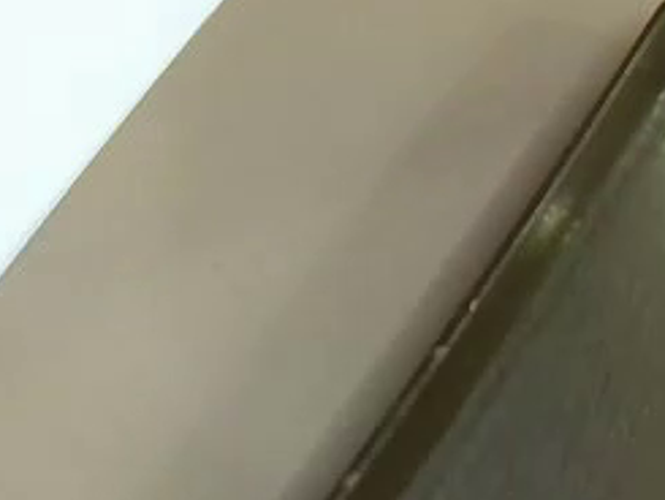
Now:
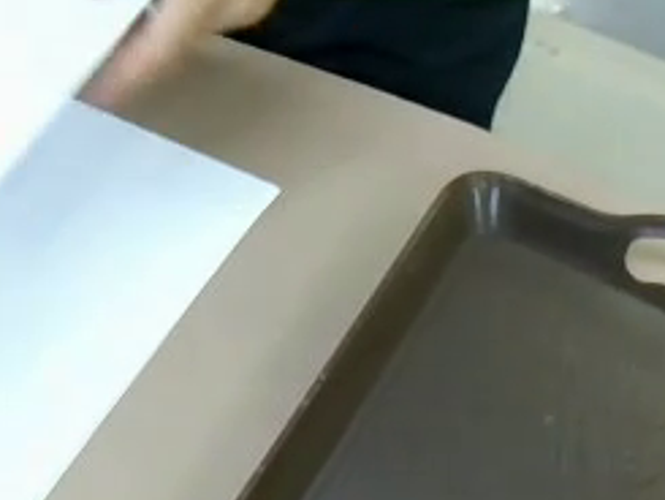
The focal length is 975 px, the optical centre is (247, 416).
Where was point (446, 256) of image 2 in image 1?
[640, 110]
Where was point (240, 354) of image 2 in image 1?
[278, 205]
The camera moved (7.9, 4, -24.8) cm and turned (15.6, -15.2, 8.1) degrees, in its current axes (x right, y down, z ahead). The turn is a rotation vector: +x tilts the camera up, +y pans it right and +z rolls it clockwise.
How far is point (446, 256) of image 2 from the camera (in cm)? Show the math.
Match in image 1: (640, 110)
Lens distortion: too large to triangulate
Estimated depth ≈ 50.2 cm
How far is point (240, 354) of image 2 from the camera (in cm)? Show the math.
Match in image 1: (278, 205)
Lens distortion: small
With the camera's turn undone = (278, 205) rotated by (-15.6, 15.2, -8.1) degrees = (530, 450)
Parallax in x = 530 − 240 = 290 px
Pixels from centre = 530 − 247 = 283 px
Depth = (focal length × move right − pixels from centre × move ahead) / parallax = (975 × 7.9 − 283 × (-24.8)) / 290 = (7702.5 − (-7018.4)) / 290 = 14720.9 / 290 = 50.8 cm
